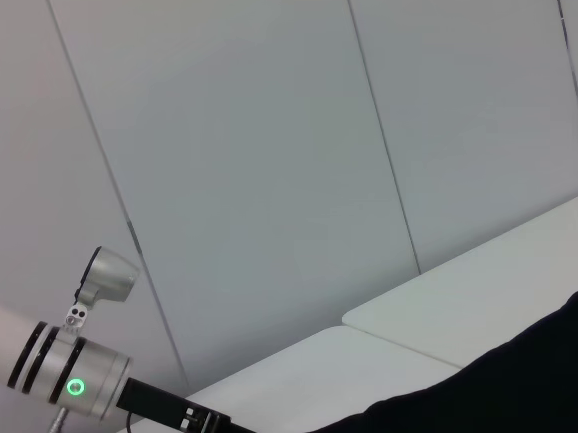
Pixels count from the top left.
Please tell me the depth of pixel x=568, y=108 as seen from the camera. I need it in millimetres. 1040 mm
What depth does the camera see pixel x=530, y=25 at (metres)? 0.996 m
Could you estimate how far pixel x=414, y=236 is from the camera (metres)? 0.951 m
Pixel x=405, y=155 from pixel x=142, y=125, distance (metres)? 0.398 m
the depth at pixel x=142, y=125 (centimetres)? 77.3 cm
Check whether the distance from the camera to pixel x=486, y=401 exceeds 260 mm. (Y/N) Y
